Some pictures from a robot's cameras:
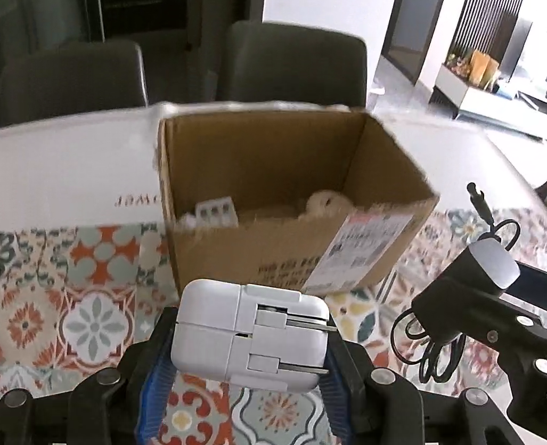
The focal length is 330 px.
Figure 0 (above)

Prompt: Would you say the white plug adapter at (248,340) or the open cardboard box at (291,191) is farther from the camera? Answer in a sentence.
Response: The open cardboard box is more distant.

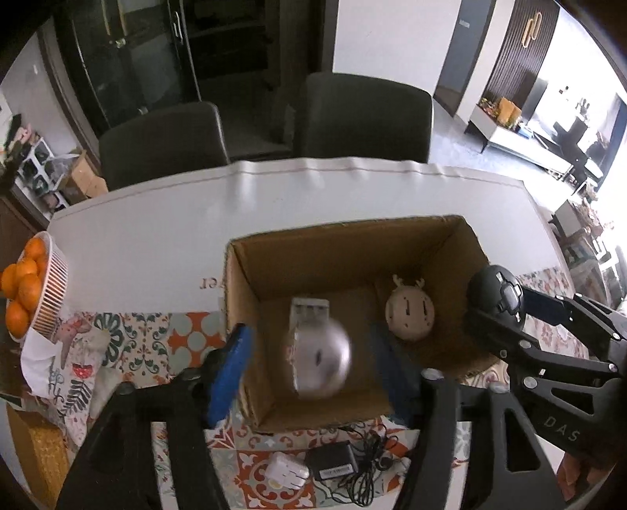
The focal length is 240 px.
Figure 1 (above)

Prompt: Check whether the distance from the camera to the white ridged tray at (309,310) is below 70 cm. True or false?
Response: true

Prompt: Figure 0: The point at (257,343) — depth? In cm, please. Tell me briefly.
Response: About 8.3 cm from the camera.

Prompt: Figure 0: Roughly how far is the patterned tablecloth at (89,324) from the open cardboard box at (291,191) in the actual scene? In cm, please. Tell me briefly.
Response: Estimated: 29.5 cm.

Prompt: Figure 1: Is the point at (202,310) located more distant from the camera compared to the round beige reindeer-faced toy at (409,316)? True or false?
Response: true

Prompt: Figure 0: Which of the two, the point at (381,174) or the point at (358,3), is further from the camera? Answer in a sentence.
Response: The point at (358,3) is further away.

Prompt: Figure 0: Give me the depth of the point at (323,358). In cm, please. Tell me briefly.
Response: Looks like 8.7 cm.

